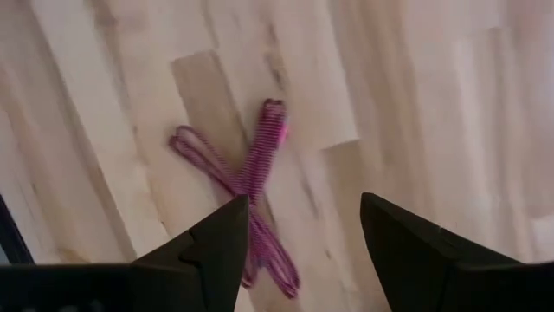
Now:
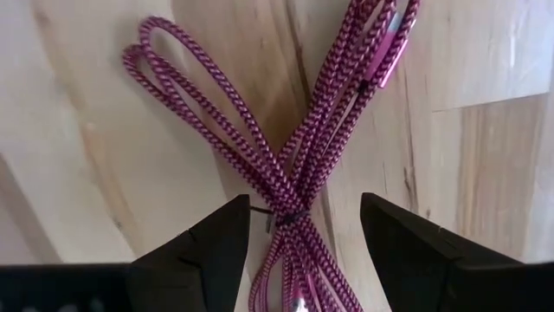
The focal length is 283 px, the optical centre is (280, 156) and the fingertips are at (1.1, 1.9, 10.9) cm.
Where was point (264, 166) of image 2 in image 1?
[232, 184]
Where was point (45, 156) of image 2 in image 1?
[128, 190]
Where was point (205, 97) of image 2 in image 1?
[205, 156]
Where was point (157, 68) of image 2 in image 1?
[184, 145]
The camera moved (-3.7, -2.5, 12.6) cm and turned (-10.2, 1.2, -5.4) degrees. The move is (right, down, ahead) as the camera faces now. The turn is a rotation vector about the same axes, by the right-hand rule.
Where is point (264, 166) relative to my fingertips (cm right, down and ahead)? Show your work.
In image 1: (232, 184)
Lens distortion: small
Without the rotation = (232, 184) rotated by (10.2, -1.2, 5.4) degrees = (226, 129)
Disparity in x = 226 - 264 = -38 px
Pixels from centre = 226 - 280 = -54 px
Depth = (focal length * move right - pixels from centre * move ahead) / disparity = (283 * (-3.7) - (-54) * 12.6) / (-38) = (-1047.1 - (-680.4)) / (-38) = -366.7 / (-38) = 9.7 cm
Right of the camera = (x - centre x) * depth / focal length = (264 - 280) * 9.7 / 283 = -0.5 cm
Down from the camera = (y - centre y) * depth / focal length = (166 - 156) * 9.7 / 283 = 0.3 cm
Offset = (right, down, depth) - fingertips = (-0.5, 0.3, 9.7) - (1.1, 1.9, 10.9) = (-1.6, -1.6, -1.2) cm
Would the fingertips close on that exact spot? no
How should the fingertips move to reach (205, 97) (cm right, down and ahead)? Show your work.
In image 1: (205, 156)
Lens distortion: small
Without the rotation = (205, 156) rotated by (10.2, -1.2, 5.4) degrees = (200, 97)
Disparity in x = 200 - 205 = -5 px, too small to triangulate
Estimated depth: about 10.3 cm
Right of the camera = (x - centre x) * depth / focal length = (205 - 280) * 10.3 / 283 = -2.7 cm
Down from the camera = (y - centre y) * depth / focal length = (97 - 156) * 10.3 / 283 = -2.1 cm
Offset = (right, down, depth) - fingertips = (-2.7, -2.1, 10.3) - (1.1, 1.9, 10.9) = (-3.8, -4.0, -0.6) cm
Would the fingertips close on that exact spot? no
